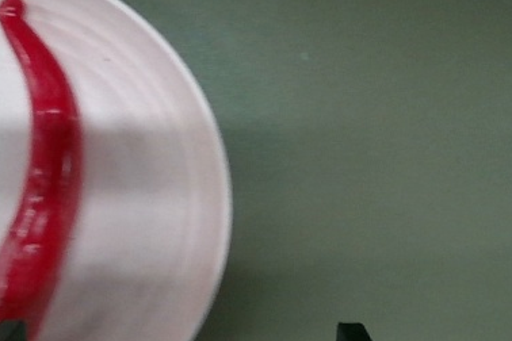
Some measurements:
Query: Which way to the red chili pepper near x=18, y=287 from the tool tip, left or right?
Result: Left
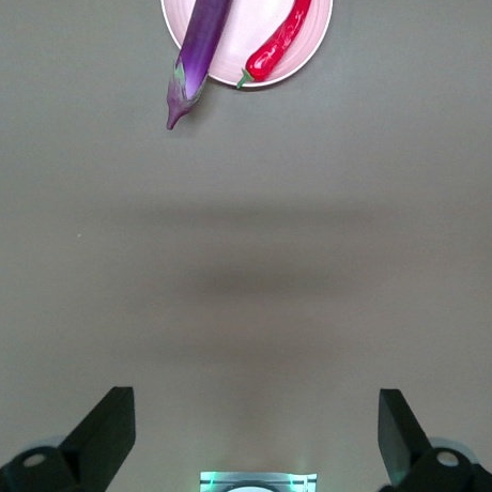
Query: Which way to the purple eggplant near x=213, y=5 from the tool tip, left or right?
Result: Left
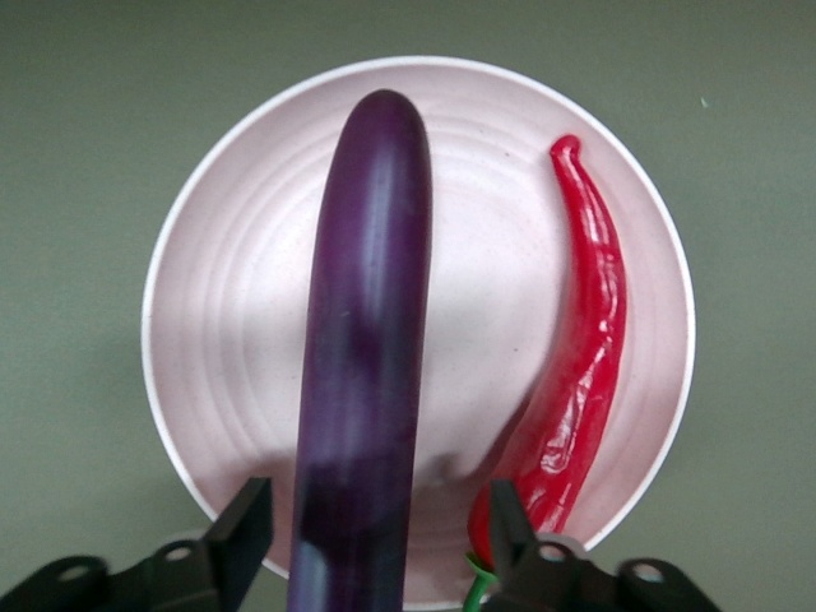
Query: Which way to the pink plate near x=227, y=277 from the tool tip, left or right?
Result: Left
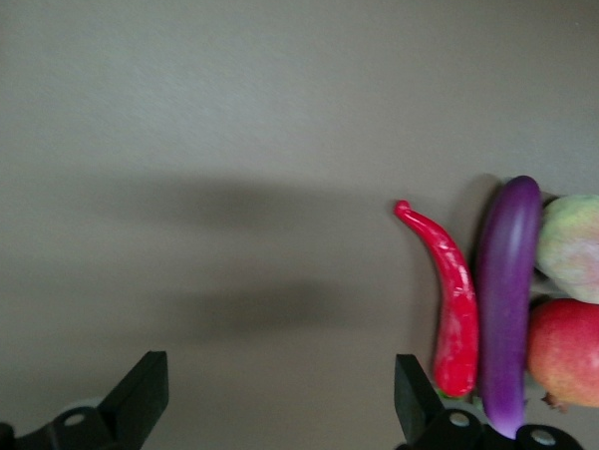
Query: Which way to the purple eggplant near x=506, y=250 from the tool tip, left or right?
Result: Right
